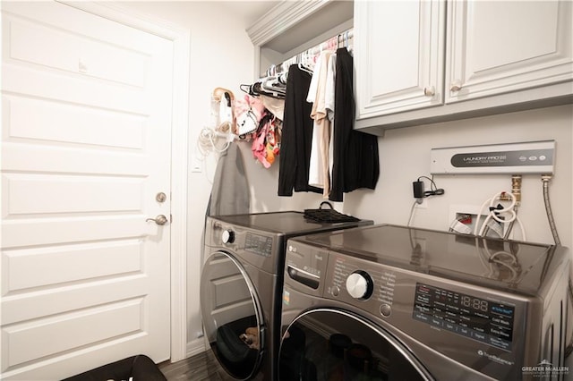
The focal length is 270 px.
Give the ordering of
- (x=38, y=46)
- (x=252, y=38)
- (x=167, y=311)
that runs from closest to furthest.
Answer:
(x=38, y=46) < (x=167, y=311) < (x=252, y=38)

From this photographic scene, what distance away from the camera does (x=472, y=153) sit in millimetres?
1135

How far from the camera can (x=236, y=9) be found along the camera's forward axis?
1.90 meters

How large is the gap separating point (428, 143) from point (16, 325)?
2.19 meters

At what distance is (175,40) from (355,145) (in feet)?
4.35

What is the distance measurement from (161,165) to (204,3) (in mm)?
1162

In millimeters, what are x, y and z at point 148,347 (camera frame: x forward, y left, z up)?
(1637, 853, -969)

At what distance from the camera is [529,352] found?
43 cm

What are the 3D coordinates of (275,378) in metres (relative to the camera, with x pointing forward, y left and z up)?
(0.95, 0.04, -0.68)

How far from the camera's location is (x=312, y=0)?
1584 mm

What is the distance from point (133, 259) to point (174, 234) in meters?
0.26

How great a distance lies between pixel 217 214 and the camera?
6.04 ft

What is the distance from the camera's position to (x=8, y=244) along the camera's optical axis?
4.14 ft

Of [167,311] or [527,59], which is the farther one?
[167,311]

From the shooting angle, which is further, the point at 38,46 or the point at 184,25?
the point at 184,25

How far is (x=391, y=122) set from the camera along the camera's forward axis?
117 centimetres

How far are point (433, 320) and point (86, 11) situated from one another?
2.04 m

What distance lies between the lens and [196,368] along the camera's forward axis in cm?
166

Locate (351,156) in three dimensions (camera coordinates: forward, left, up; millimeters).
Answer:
(1350, -330, 175)

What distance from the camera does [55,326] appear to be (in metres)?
1.37

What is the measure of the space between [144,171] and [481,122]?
5.80ft

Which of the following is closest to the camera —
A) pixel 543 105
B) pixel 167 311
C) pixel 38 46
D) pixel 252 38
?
pixel 543 105
